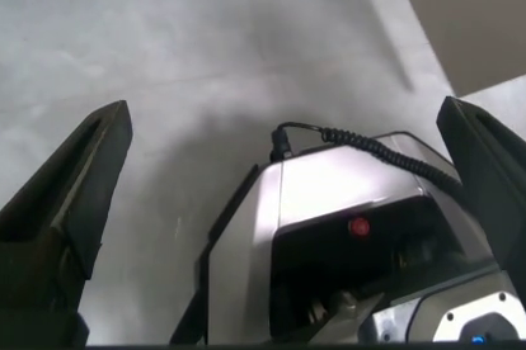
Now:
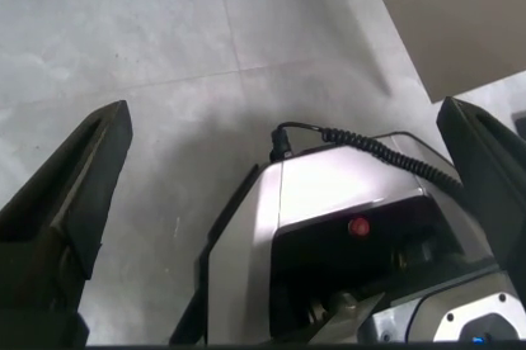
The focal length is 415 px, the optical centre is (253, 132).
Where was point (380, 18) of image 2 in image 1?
[401, 15]
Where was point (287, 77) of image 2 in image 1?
[312, 74]
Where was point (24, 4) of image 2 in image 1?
[56, 2]
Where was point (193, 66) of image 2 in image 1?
[221, 63]
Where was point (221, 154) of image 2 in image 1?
[249, 149]
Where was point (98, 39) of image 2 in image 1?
[128, 37]
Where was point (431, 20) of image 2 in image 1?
[457, 17]
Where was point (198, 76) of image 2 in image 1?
[226, 73]
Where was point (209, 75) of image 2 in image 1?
[236, 72]
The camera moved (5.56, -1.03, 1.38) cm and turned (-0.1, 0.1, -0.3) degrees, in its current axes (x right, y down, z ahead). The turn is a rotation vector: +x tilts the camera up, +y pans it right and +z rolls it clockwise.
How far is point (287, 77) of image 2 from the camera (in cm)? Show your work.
Same point in image 1: (312, 74)
Lens distortion: small
Corrected for the turn = (312, 74) rotated by (0.1, -0.1, 0.3) degrees = (312, 74)
Disparity in x = 312 - 287 = 25 px
Pixels from centre = 312 - 253 = 59 px
Depth = (focal length · move right - pixels from centre · move ahead) / disparity = (415 · 5.56 - 59 · 1.38) / 25 = (2307.4 - 81.42) / 25 = 2225.98 / 25 = 89.0 cm
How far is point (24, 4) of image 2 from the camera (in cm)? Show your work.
Same point in image 1: (56, 2)
Lens distortion: small
Corrected for the turn = (56, 2) rotated by (0.1, -0.1, 0.3) degrees = (56, 0)
Disparity in x = 56 - 24 = 32 px
Pixels from centre = 56 - 253 = -197 px
Depth = (focal length · move right - pixels from centre · move ahead) / disparity = (415 · 5.56 - (-197) · 1.38) / 32 = (2307.4 - (-271.86)) / 32 = 2579.26 / 32 = 80.6 cm
